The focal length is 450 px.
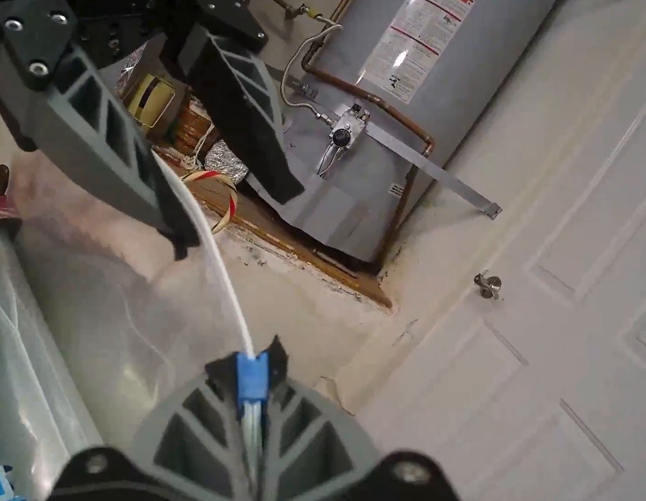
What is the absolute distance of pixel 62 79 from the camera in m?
0.129

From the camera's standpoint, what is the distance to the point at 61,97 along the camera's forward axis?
12.5 centimetres

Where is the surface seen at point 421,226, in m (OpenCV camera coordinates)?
(0.372, -0.092, 1.719)

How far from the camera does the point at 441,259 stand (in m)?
1.564

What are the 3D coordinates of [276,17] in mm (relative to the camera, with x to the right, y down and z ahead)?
(-169, -939, 1753)

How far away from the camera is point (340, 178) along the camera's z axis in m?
1.469

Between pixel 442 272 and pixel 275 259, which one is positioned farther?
pixel 442 272

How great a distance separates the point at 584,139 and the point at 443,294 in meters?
0.615

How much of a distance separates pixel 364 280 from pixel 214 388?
1.581 m

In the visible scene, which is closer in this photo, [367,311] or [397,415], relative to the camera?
[397,415]

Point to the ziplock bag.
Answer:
(113, 308)

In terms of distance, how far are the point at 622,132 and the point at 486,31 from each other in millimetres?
532

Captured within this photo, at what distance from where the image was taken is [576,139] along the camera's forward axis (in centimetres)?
133.3

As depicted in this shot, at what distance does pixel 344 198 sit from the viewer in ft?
4.829

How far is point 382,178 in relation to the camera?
4.926 feet

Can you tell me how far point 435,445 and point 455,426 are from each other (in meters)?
0.079

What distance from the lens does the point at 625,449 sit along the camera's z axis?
840mm

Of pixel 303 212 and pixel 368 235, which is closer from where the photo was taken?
pixel 303 212
